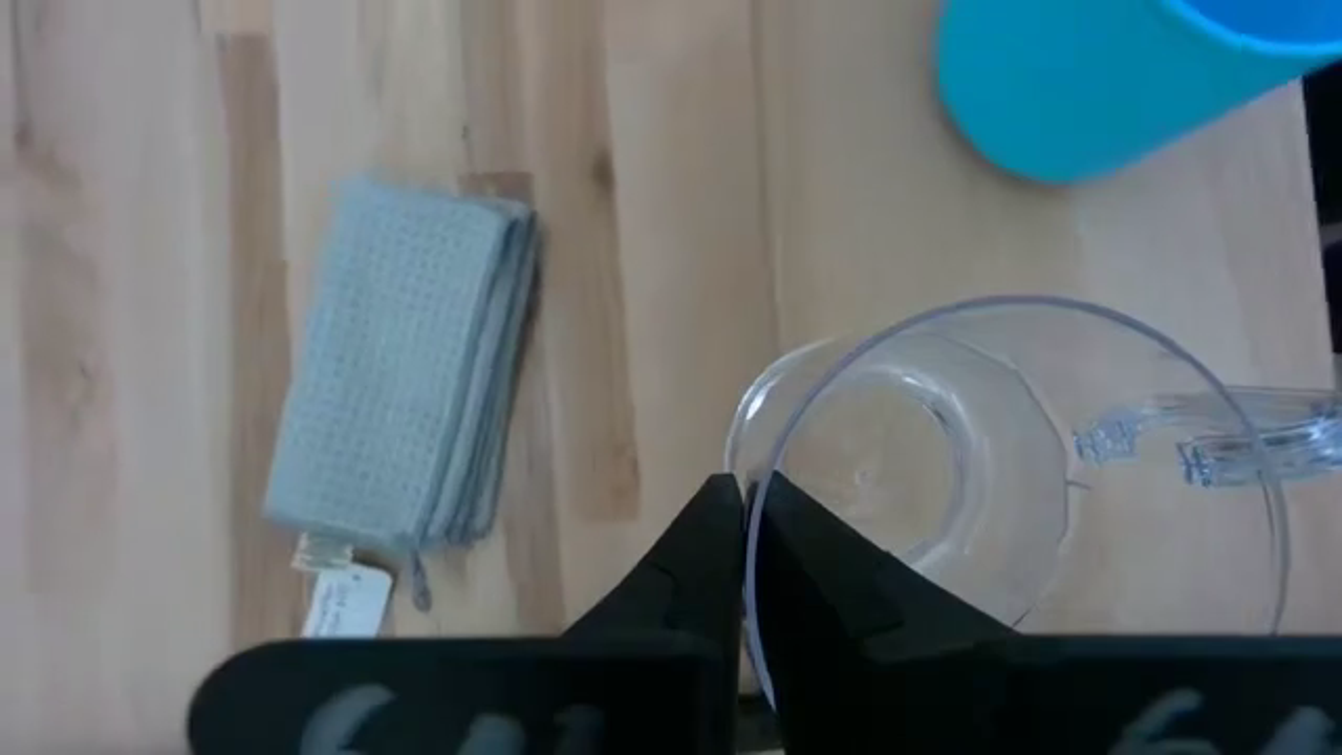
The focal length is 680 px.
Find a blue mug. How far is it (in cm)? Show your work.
Position in the image: (1114, 84)
Edges: (938, 91), (1267, 91)
Size in the image = 1267 - 938 = 329 px
Real size ≈ 8.7 cm
Depth = focal length × real size / size in the image = 680 × 8.7 / 329 = 18.0 cm
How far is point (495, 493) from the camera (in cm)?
35.2
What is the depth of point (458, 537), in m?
0.338
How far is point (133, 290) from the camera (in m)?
0.346
